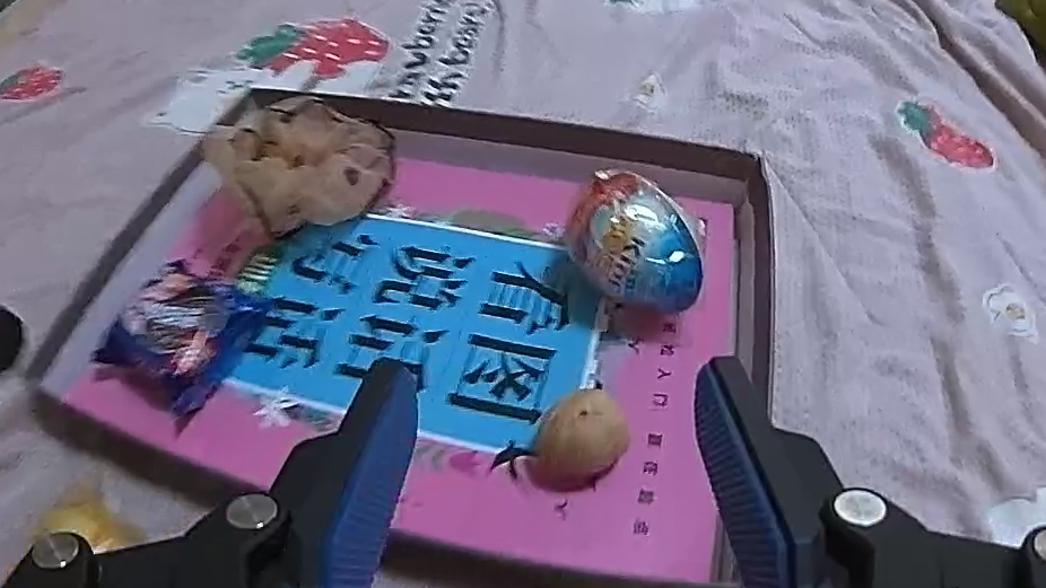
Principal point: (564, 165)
Q1. x, y, z in cm of the walnut relative to the camera (x right, y down, z forward)?
A1. (0.8, 8.3, 23.3)

Q2. Determine the vector, in cm, from the camera's origin to the beige scrunchie, with components along x right, y down, z forward.
A2. (-13.0, -1.9, 33.2)

Q3. Where would the blue cookie packet be in the camera's coordinate system (x right, y down, z forward)? Give x, y, z in cm.
A3. (-16.2, 5.5, 25.9)

Q4. Roughly where is the foil egg relative to the camera, in cm? Use x right, y down, z forward for the axes and give x, y, z.
A4. (3.1, 1.7, 28.0)

